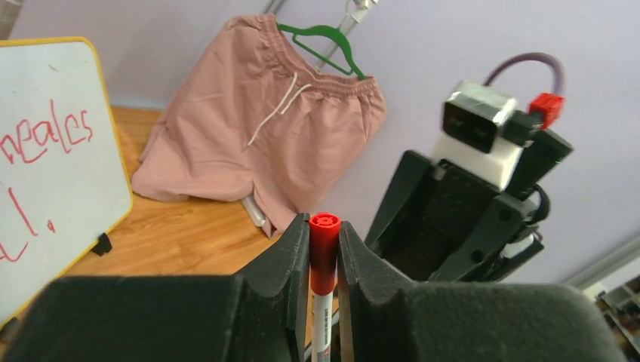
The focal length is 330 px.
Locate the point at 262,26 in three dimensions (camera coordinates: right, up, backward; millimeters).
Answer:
(-128, 320, -655)

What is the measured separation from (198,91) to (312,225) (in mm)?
642

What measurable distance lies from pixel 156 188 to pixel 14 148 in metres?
0.294

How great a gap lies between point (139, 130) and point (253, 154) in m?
0.277

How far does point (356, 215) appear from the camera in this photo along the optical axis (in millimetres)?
906

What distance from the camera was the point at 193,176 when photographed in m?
0.727

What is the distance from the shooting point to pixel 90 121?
1.489ft

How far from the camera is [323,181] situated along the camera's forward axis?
0.822 m

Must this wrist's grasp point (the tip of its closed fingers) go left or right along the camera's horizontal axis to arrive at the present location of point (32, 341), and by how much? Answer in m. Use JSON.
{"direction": "left", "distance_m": 0.027}

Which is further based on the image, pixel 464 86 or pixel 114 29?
pixel 114 29

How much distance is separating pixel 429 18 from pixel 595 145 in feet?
1.487

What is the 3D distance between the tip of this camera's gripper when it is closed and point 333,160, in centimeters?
65.3

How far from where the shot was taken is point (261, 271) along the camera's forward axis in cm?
8.3

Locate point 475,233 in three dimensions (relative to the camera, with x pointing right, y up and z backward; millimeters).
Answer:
(100, -33, -217)

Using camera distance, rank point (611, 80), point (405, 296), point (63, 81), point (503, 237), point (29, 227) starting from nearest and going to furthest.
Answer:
point (405, 296)
point (503, 237)
point (29, 227)
point (63, 81)
point (611, 80)

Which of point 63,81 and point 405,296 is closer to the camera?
point 405,296

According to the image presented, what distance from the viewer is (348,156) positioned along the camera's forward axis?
2.656 feet

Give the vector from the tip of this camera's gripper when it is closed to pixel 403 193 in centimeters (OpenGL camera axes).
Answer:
(5.8, 1.2, -9.3)

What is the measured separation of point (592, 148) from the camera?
0.648 m

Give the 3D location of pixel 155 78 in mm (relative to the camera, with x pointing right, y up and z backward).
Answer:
(-437, 272, -832)

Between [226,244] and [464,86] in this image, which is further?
[226,244]

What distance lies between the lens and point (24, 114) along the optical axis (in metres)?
0.357

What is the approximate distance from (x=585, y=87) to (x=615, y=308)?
533.4 centimetres

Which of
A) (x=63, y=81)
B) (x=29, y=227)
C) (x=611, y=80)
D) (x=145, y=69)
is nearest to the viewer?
(x=29, y=227)

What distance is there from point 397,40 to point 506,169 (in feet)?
2.237

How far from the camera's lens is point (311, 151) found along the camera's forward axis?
0.785 meters

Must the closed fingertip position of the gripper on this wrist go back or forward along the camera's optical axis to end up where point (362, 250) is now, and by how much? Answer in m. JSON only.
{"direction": "back", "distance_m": 0.049}
